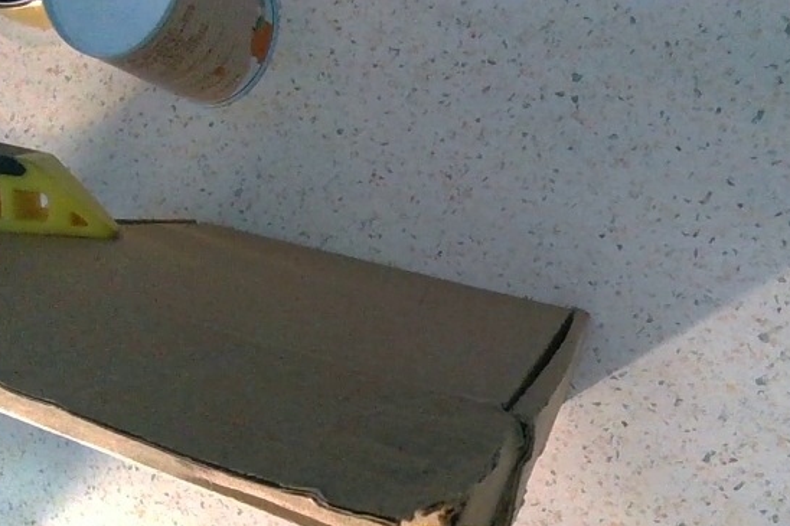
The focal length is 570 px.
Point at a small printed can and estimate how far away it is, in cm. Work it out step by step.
Position in the image: (203, 48)
Endpoints: (78, 51), (271, 51)
Apparent size = 271 - 78 = 193 px
True size: about 8.1 cm
Depth = focal length * true size / apparent size = 570 * 8.1 / 193 = 23.9 cm
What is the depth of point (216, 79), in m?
0.26
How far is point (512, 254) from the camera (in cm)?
24.7
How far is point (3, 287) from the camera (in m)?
0.14
